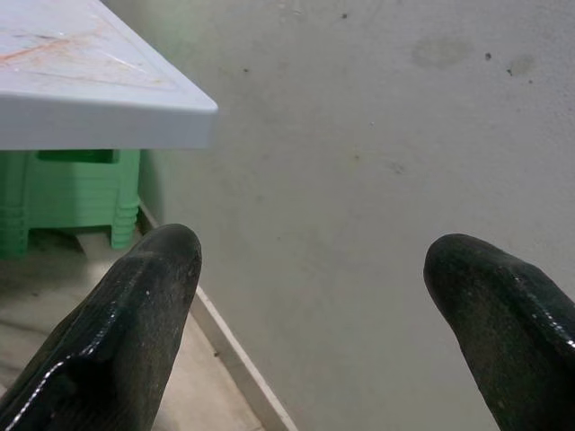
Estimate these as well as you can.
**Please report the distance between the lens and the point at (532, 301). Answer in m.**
0.066 meters

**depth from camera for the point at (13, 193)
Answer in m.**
0.853 meters

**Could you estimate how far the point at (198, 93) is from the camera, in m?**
0.396 meters

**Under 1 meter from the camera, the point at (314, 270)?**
yep

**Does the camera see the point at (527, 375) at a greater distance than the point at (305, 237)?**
nope

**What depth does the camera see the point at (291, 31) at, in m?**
0.669 meters

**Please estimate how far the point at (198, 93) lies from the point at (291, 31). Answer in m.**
0.356 meters

